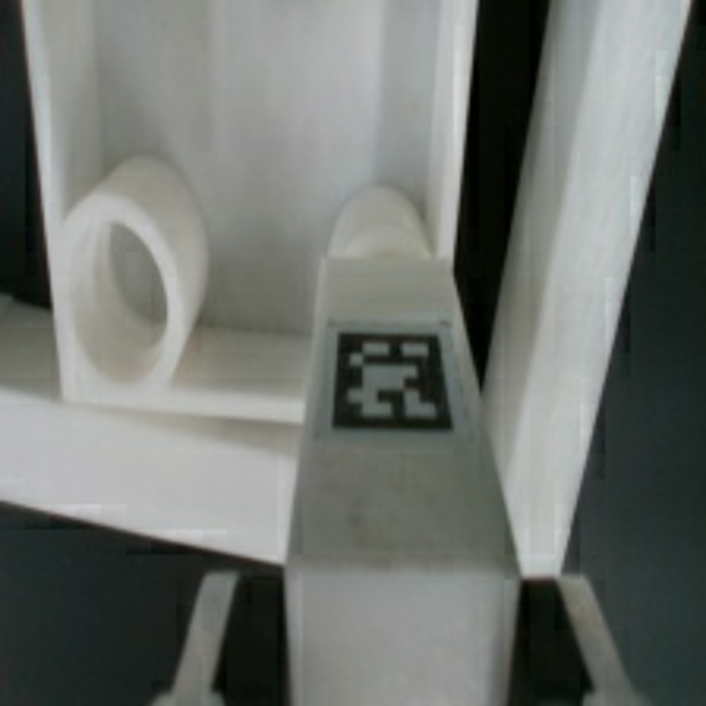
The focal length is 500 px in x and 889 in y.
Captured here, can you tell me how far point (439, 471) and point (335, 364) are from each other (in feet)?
0.07

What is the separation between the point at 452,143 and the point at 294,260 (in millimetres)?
51

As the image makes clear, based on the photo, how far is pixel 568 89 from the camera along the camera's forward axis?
4.89 inches

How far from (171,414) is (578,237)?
0.11m

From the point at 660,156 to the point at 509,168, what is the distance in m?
0.05

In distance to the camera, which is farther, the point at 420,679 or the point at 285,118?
the point at 285,118

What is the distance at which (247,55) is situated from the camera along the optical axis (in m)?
0.14

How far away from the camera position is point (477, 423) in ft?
0.26

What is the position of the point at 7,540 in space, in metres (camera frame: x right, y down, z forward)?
(-0.127, 0.039, 0.180)

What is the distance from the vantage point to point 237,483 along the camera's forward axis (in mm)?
139

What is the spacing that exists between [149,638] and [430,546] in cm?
16.2

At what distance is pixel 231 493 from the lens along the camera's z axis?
0.457 ft

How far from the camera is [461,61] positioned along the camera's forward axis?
13.6 cm

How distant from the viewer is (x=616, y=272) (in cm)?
12.6

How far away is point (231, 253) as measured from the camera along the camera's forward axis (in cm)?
15.2

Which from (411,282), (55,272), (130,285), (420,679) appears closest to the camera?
(420,679)

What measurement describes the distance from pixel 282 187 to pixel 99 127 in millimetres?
52

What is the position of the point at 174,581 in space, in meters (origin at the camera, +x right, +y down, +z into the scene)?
(-0.068, 0.049, 0.185)

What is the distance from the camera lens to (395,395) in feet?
0.27

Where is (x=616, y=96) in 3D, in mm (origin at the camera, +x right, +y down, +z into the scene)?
(61, -33, 118)

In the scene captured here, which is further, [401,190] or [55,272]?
[401,190]

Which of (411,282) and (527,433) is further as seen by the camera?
(527,433)

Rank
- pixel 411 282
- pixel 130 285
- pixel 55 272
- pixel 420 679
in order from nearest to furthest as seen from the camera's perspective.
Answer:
pixel 420 679 < pixel 411 282 < pixel 55 272 < pixel 130 285
